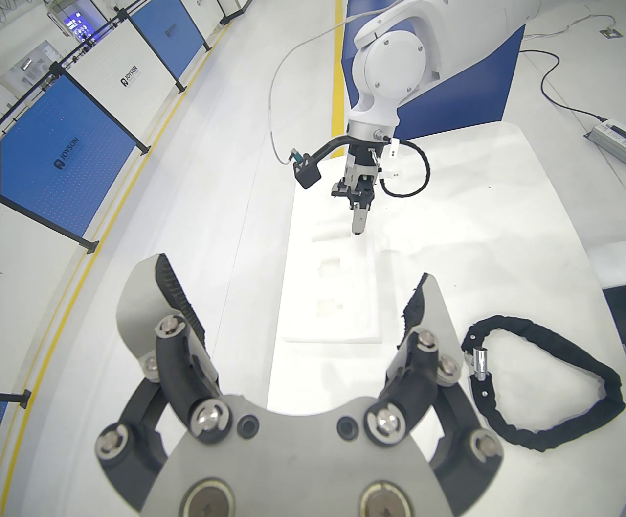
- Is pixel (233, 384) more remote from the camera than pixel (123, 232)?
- Nope
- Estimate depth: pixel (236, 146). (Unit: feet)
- Estimated at 7.3 feet.
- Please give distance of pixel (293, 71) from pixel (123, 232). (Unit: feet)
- That's roughly 8.2 feet.
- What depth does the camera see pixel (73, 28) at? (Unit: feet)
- 7.6 feet or so.
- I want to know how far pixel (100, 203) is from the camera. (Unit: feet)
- Roughly 8.3 feet.
